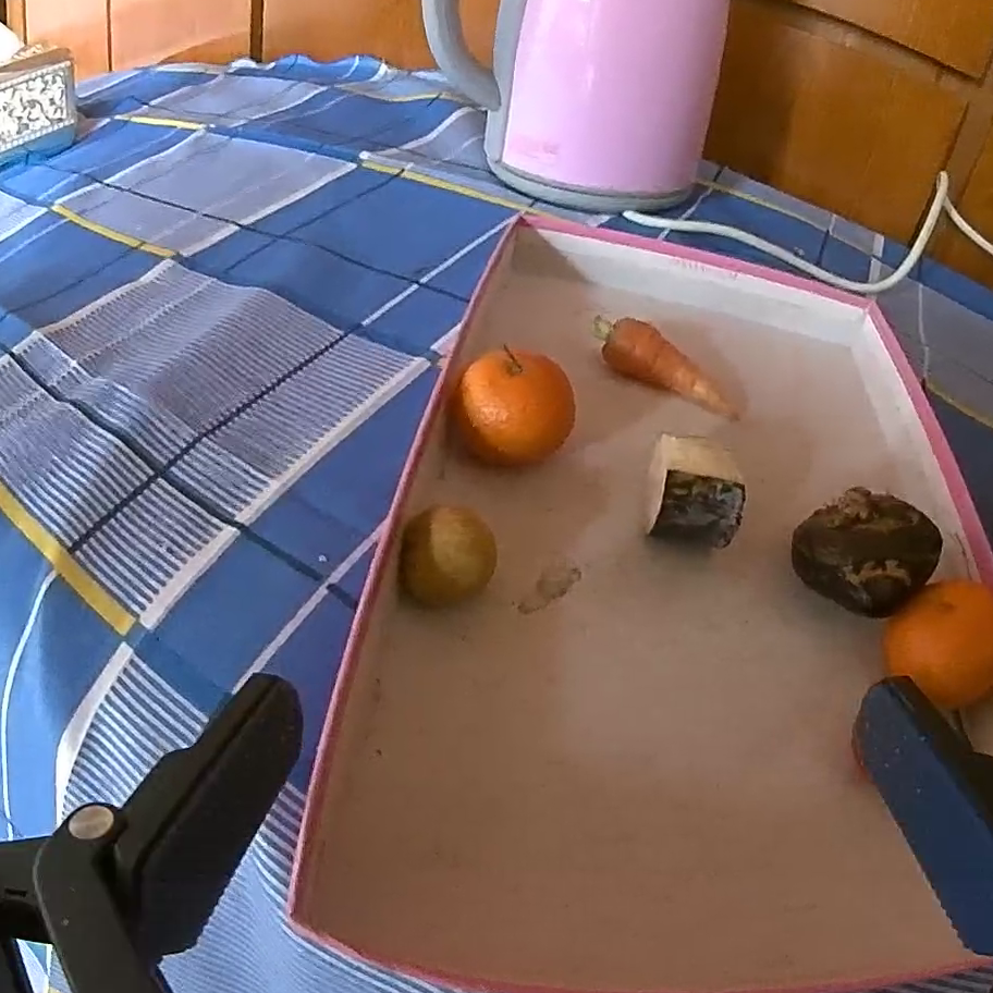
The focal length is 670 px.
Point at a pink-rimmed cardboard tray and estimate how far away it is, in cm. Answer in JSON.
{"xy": [611, 791], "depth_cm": 15.1}
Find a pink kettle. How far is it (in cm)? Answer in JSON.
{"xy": [598, 88], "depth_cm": 33.5}
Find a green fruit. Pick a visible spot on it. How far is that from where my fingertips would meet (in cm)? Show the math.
Where the fingertips would meet: at (576, 654), depth ~ 13.1 cm
Green fruit: at (448, 546), depth ~ 16.5 cm
Ahead = object depth - fingertip depth = 16.5 - 13.1 = 3.4 cm
Right of the fingertips ~ -3.2 cm
Down from the fingertips ~ -1.8 cm
Distance = sqrt(ahead**2 + right**2 + down**2) = sqrt(3.4**2 + (-3.2)**2 + (-1.8)**2) = 5.0 cm
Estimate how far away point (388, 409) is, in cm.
23.2
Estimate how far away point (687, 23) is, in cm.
31.4
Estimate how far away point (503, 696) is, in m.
0.164
